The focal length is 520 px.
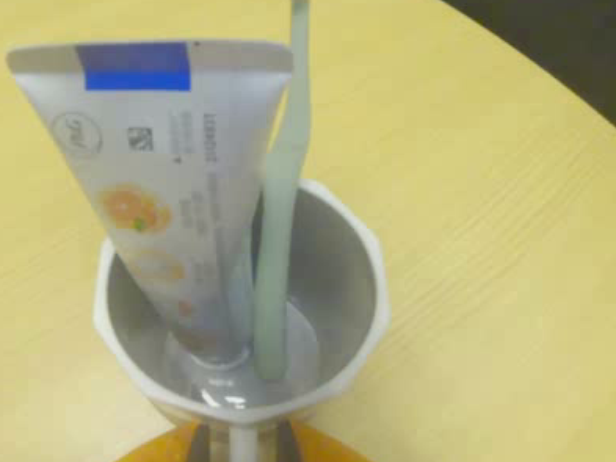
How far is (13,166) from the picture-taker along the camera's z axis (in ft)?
0.88

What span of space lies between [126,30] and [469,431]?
37.9cm

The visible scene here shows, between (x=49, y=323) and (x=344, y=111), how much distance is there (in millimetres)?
233

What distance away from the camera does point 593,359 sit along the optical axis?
0.831 ft

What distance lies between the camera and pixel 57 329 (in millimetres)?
221

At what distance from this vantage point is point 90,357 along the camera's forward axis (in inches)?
8.52

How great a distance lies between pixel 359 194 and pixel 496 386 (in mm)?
141

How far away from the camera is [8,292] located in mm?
226

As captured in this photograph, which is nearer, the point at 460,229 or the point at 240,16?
the point at 460,229

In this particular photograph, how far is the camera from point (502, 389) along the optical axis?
0.773 ft

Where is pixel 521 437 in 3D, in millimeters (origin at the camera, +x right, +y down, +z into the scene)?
(109, 113, 222)

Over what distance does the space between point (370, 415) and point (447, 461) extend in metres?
0.04

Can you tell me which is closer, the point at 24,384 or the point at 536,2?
the point at 24,384

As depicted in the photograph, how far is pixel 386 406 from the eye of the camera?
8.87 inches

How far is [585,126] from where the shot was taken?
15.03 inches

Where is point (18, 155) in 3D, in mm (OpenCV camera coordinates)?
(-172, -53, 274)

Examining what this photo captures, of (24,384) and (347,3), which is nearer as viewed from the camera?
(24,384)
